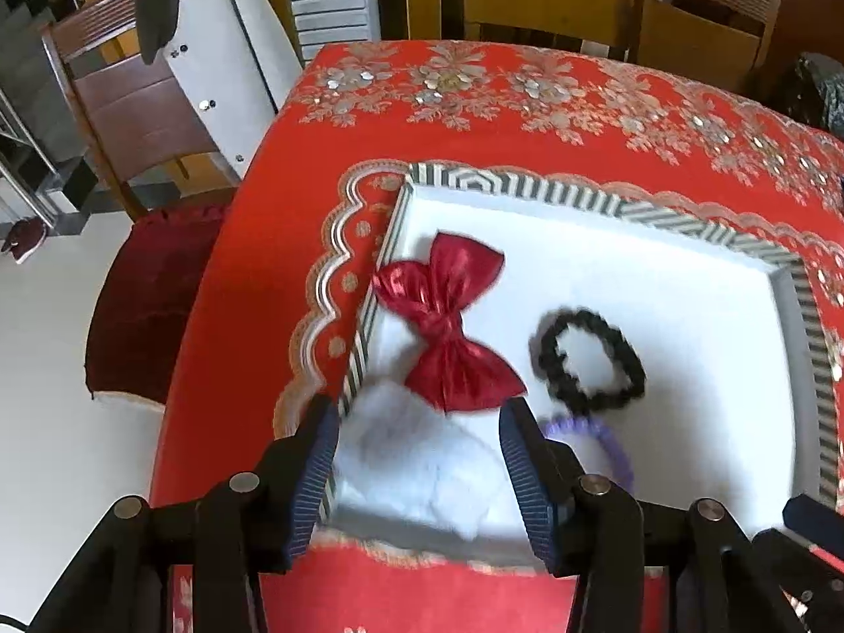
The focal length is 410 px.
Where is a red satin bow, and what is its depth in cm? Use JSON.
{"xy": [456, 374], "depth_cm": 20.7}
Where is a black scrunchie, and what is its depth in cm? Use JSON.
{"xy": [563, 383], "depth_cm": 21.5}
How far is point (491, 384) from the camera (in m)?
0.210
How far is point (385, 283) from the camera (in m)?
0.219
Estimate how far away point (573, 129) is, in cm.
33.0
